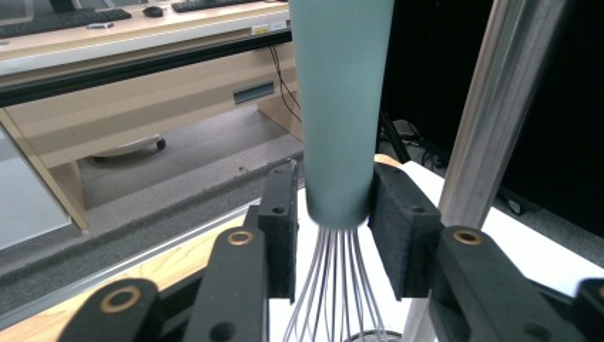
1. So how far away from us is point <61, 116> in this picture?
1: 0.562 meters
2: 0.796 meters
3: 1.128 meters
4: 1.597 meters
3
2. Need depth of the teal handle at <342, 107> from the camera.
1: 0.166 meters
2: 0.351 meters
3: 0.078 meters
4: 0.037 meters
3
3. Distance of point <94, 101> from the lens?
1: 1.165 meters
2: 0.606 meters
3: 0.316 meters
1
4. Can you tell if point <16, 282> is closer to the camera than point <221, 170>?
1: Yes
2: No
1
